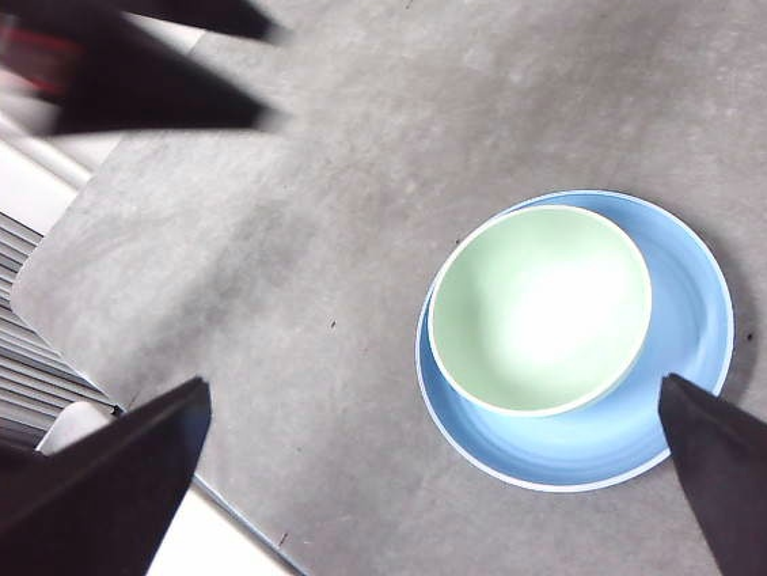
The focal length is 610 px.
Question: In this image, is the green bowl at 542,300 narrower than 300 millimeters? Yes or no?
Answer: yes

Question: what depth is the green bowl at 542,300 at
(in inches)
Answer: Looks like 16.5 inches.

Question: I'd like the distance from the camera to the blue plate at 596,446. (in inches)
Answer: 14.1 inches, roughly.

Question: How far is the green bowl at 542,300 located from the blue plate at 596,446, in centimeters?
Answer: Best guess: 10.2 centimeters.

